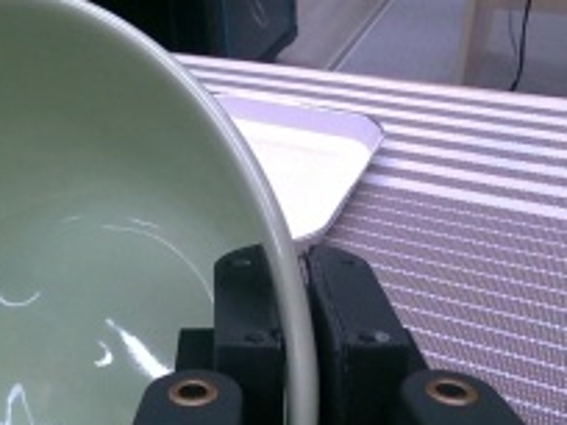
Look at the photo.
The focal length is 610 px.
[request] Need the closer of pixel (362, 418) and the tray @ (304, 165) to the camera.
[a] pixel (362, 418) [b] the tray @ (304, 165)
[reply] [a]
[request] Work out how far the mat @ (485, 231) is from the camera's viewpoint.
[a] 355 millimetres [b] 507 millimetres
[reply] [a]
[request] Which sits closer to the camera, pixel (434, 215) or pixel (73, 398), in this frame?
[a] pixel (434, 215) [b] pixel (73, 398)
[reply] [b]
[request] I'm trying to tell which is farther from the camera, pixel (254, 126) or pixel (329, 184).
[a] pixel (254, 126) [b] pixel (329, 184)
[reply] [a]
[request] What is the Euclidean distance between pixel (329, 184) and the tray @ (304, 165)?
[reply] 29 millimetres.
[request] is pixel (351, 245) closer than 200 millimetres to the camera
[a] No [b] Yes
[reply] [a]
